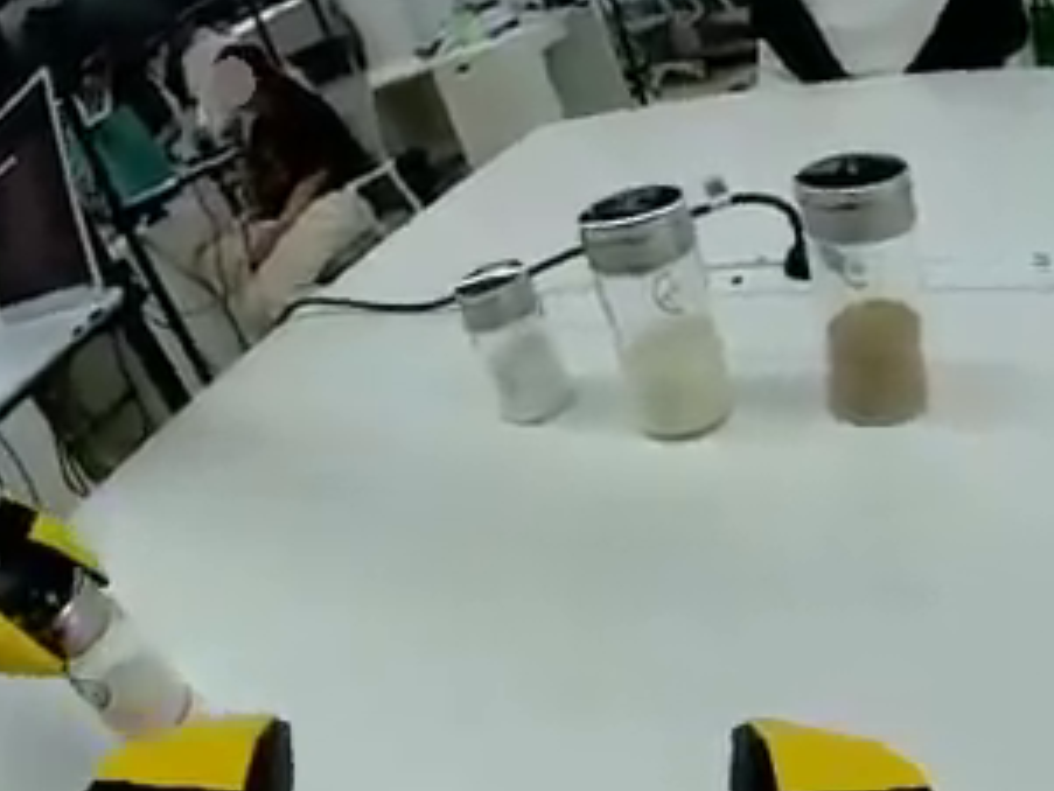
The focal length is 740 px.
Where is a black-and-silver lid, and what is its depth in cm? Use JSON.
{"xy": [639, 225], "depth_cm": 32.1}
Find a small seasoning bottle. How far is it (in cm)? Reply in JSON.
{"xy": [498, 302], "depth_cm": 39.7}
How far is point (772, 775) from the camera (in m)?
0.087
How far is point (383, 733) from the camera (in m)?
0.280
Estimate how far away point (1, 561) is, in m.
0.293
